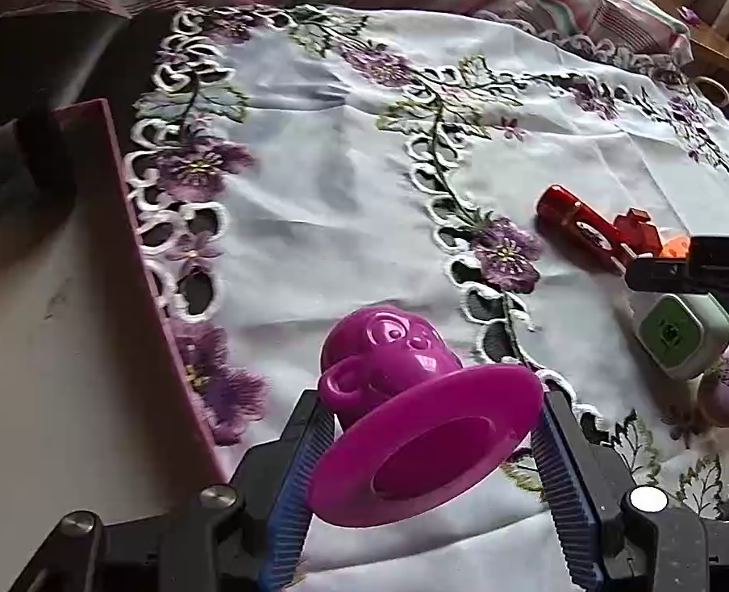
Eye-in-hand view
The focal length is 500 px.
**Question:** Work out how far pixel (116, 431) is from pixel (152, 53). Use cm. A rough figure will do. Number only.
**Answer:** 30

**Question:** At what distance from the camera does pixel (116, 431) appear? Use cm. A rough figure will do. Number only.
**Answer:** 18

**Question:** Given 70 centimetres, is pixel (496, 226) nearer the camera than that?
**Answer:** Yep

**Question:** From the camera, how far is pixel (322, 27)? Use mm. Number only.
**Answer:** 406

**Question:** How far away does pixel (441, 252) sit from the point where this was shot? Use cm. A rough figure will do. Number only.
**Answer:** 28

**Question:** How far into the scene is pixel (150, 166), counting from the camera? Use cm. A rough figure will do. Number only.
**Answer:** 26

